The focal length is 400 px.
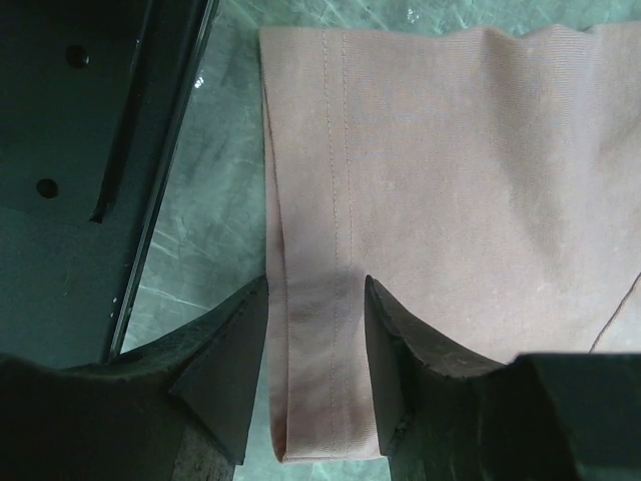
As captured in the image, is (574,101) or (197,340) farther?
(574,101)

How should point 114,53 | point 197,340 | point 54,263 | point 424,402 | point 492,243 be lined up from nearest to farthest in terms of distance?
point 424,402, point 197,340, point 114,53, point 54,263, point 492,243

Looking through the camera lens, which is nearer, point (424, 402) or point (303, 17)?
point (424, 402)

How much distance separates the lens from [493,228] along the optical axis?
0.520ft

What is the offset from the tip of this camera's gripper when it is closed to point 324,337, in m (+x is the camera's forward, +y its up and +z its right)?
(0.014, -0.022, 0.003)

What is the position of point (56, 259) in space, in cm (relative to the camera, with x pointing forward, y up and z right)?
(13.5, -0.7, -9.4)

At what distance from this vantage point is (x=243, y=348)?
10.9cm

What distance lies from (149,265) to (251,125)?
6.3 centimetres

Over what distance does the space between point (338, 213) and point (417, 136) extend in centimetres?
4.0

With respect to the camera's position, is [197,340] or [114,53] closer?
[197,340]

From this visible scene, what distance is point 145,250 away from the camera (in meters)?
0.14

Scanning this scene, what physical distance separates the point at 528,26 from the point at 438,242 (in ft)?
0.27

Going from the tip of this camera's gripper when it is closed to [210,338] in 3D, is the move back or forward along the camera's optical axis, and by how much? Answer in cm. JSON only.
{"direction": "back", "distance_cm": 6.1}

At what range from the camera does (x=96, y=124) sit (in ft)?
0.39

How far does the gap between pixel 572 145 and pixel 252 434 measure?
0.18 metres

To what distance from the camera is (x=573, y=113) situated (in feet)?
0.49

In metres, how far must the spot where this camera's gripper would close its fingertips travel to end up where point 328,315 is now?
0.02

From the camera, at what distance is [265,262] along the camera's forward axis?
150 mm

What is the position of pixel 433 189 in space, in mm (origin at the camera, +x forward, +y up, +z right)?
(150, 19, 40)

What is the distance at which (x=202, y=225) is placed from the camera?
14.2cm

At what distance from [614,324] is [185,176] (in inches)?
7.71

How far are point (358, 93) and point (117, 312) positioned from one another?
0.12 metres

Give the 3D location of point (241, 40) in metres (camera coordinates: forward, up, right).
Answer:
(0.126, 0.063, -0.028)

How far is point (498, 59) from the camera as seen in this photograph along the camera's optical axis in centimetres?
13.9

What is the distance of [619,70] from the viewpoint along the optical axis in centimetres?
14.6

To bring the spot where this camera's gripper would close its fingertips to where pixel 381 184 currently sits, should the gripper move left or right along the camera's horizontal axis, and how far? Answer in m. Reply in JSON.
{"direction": "right", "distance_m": 0.025}

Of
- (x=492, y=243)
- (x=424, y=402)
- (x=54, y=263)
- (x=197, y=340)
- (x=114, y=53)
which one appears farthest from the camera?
(x=492, y=243)
